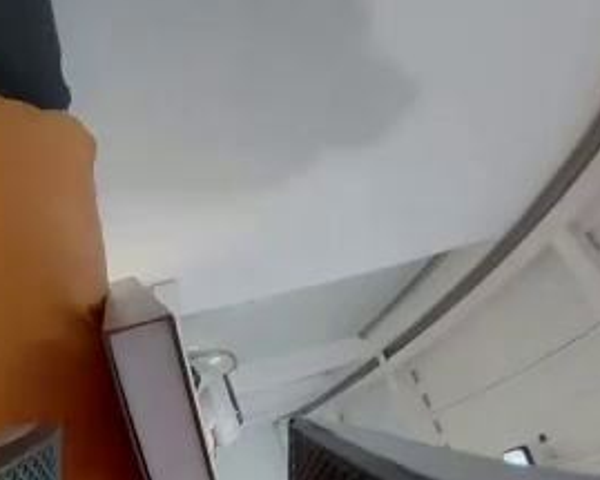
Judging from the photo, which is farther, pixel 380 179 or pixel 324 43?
pixel 380 179

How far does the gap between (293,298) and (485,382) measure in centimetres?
169.8

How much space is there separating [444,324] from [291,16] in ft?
8.249

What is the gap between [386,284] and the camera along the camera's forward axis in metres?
2.430

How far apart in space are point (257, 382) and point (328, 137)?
243.4cm

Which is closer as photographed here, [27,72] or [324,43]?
[27,72]

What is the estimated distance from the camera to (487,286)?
87.46 inches

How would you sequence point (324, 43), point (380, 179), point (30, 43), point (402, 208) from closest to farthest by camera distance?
point (30, 43) → point (324, 43) → point (380, 179) → point (402, 208)

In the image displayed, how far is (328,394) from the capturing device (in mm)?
4182

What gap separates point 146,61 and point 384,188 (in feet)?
2.569

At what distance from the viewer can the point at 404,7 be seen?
614mm

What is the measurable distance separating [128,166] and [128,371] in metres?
0.562

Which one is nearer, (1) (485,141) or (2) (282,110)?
(2) (282,110)

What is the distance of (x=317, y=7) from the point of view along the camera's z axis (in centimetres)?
53.7

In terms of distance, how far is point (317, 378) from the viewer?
3.537m

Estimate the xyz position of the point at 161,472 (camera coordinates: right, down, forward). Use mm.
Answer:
(-55, 105, 121)

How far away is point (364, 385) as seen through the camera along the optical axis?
3.497 m

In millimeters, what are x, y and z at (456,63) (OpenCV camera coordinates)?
(392, -414, 793)

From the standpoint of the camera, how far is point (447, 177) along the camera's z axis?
1.192m

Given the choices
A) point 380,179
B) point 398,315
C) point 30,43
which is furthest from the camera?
point 398,315

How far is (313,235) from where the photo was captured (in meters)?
1.085

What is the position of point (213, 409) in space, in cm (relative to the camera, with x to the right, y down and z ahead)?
(-22.6, 49.0, 87.7)

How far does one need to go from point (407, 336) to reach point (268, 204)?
259.0 centimetres
